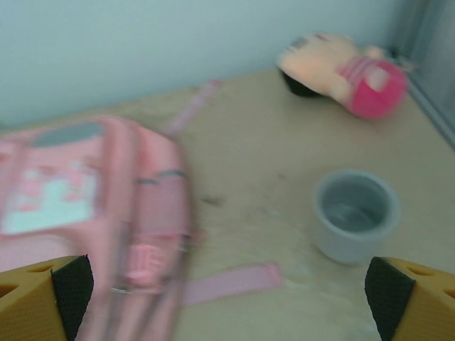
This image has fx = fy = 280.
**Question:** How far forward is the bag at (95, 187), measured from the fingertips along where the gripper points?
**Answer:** 8.6 inches

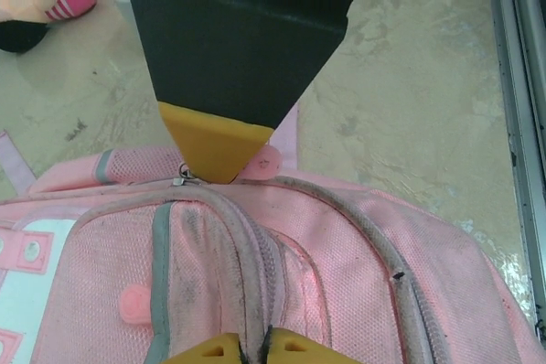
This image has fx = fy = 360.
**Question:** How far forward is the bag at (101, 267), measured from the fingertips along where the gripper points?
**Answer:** 2.0 inches

